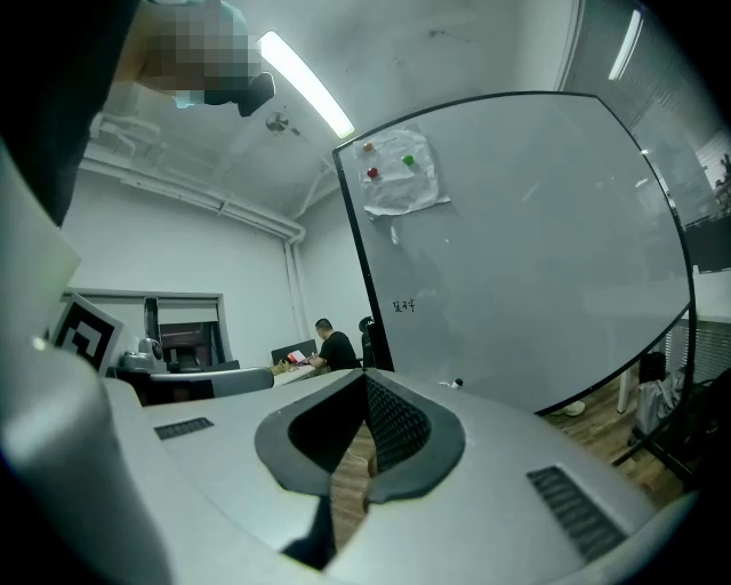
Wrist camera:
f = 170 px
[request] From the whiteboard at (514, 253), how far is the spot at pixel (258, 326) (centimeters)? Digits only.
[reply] 253
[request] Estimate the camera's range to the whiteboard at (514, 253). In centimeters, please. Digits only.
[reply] 30
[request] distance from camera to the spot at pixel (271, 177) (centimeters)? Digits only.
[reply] 229
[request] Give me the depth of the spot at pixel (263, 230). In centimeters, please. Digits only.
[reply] 254
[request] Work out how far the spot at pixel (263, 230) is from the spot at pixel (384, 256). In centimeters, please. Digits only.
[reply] 290
